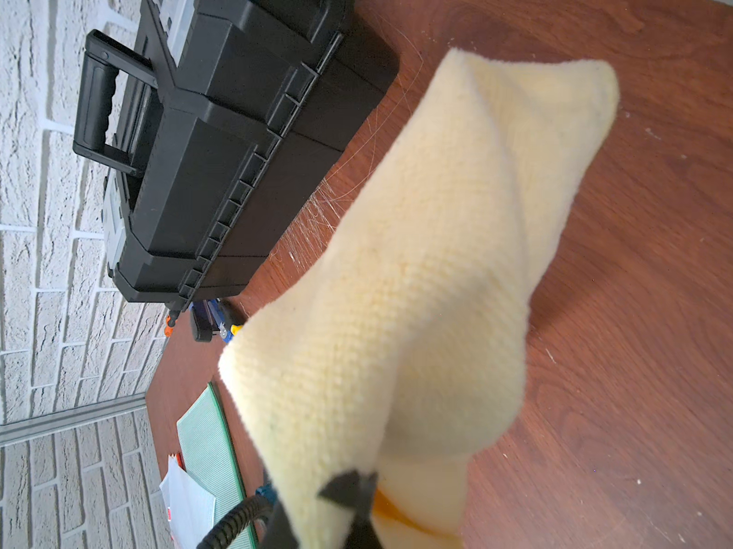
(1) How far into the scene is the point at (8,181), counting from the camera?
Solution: 36.0 centimeters
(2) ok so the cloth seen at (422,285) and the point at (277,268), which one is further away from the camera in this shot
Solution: the point at (277,268)
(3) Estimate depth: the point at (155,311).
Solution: 67.1 centimeters
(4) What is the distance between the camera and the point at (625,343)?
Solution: 21.4 centimeters
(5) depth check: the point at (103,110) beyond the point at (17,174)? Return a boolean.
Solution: false
